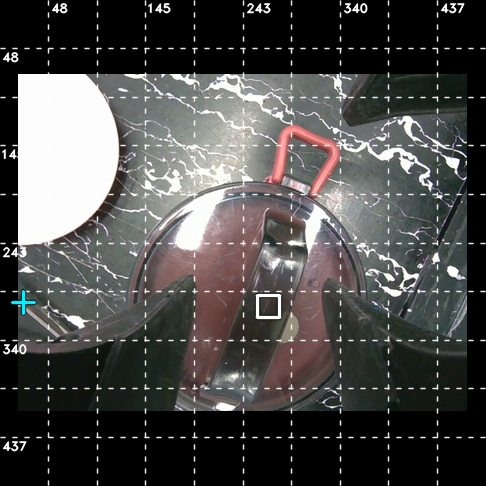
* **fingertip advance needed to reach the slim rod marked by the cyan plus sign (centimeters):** 7.9
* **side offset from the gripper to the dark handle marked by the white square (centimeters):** 0.5 to the right
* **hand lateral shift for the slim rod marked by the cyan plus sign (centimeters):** 25.8 to the left
